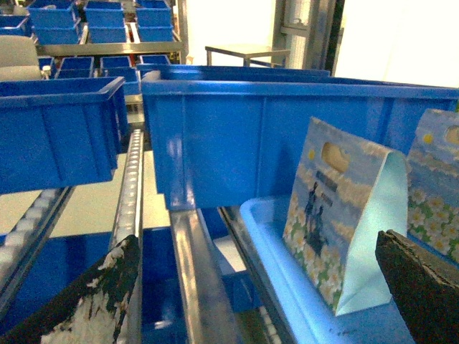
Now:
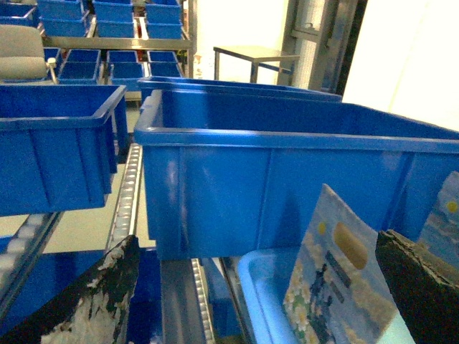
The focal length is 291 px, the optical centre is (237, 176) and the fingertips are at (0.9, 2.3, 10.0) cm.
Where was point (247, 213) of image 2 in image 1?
[246, 161]
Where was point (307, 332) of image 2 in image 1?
[304, 251]
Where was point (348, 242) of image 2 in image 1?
[333, 154]
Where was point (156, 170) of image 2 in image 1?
[161, 120]
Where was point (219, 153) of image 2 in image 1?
[217, 102]
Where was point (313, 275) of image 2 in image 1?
[306, 197]
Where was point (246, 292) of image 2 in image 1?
[250, 231]
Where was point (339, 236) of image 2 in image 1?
[326, 154]
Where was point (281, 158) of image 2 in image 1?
[273, 107]
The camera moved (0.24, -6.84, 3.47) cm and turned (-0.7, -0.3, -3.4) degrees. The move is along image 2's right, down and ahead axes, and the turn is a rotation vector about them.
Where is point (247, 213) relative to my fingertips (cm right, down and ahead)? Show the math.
In image 1: (246, 161)
Lens distortion: small
Without the rotation = (246, 161) rotated by (0.7, 0.3, 3.4) degrees = (249, 158)
Parallax in y = 158 − 213 = -55 px
Pixels from centre = 158 − 176 = -18 px
Depth = (focal length × move down − pixels from centre × move ahead) ÷ parallax = (291 × (-6.84) − (-18) × 3.47) ÷ (-55) = (-1990.44 − (-62.46)) ÷ (-55) = -1927.98 ÷ (-55) = 35.1 cm
Right of the camera = (x − centre x) × depth ÷ focal length = (247 − 237) × 35.1 ÷ 291 = 1.2 cm
Down from the camera = (y − centre y) × depth ÷ focal length = (213 − 176) × 35.1 ÷ 291 = 4.5 cm
From the fingertips = (right, down, depth) − fingertips = (1.2, 4.5, 35.1) − (0.9, 2.3, 10.0) = (0.3, 2.2, 25.1) cm
Between the fingers? no
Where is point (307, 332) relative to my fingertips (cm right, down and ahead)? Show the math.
In image 1: (304, 251)
Lens distortion: small
Without the rotation = (304, 251) rotated by (0.7, 0.3, 3.4) degrees = (301, 251)
Parallax in y = 251 − 332 = -81 px
Pixels from centre = 251 − 176 = 75 px
Depth = (focal length × move down − pixels from centre × move ahead) ÷ parallax = (291 × (-6.84) − 75 × 3.47) ÷ (-81) = (-1990.44 − 260.25) ÷ (-81) = -2250.69 ÷ (-81) = 27.8 cm
Right of the camera ≈ 6.8 cm
Down from the camera ≈ 15.2 cm
From the fingertips = (right, down, depth) − fingertips = (6.8, 15.2, 27.8) − (0.9, 2.3, 10.0) = (5.9, 12.9, 17.8) cm
Between the fingers? no
